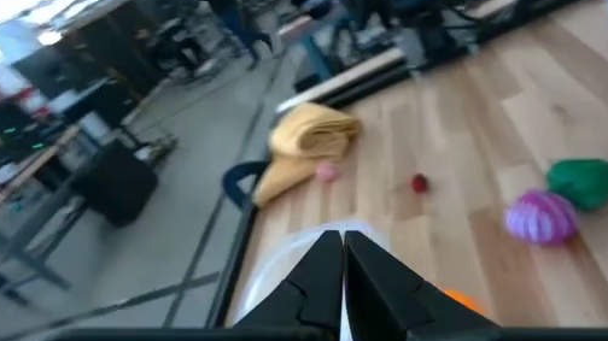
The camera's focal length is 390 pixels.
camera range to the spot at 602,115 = 16.6 in.
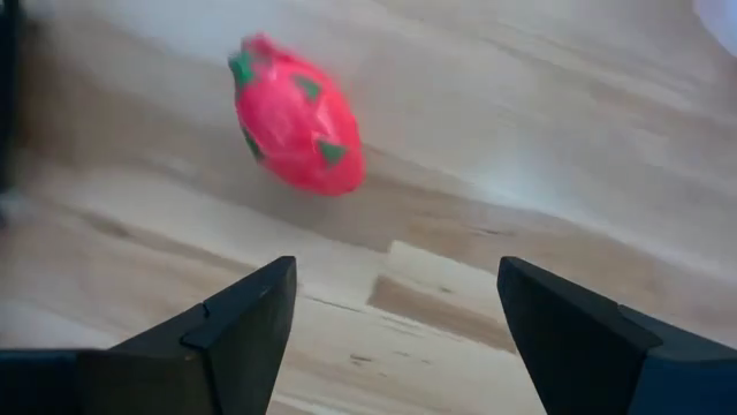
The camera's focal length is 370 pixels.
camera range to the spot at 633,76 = 7.4 in.
